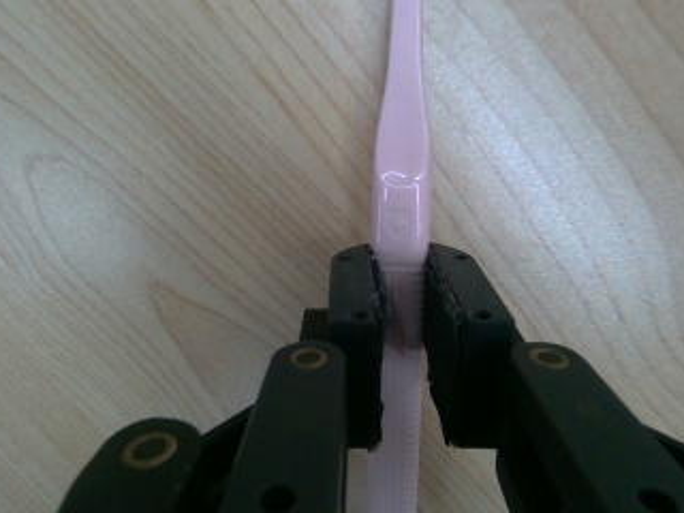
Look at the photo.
what is distance of pixel x=172, y=338 to the camera
(Unit: cm) Just the number. 12.6
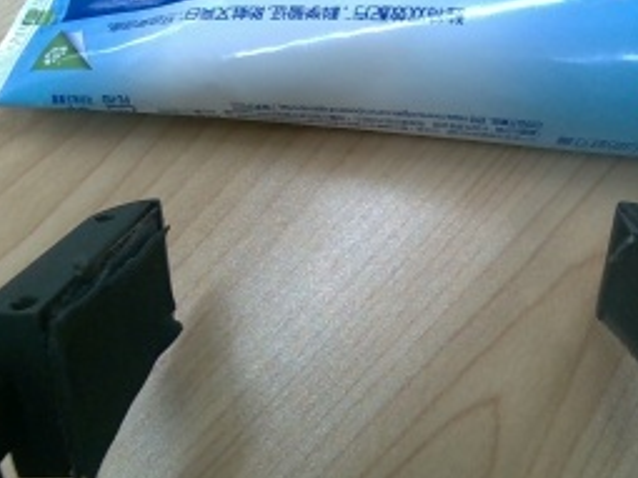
what is distance of pixel x=288, y=371 to the camera
(Unit: cm) Just the number. 11.0
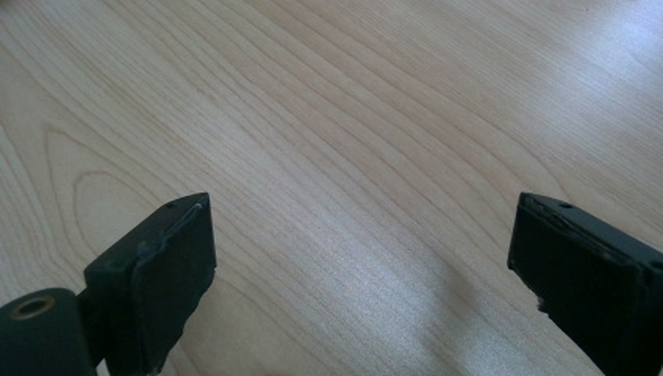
what is distance of pixel x=52, y=242 to the camera
(Unit: cm) Just the number. 11.5
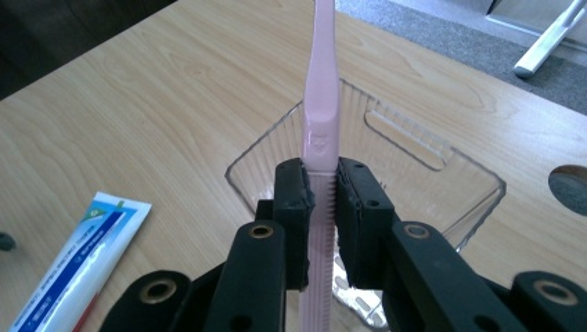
what is distance of pixel x=247, y=252 to the camera
(Unit: cm) Just the number. 6.3
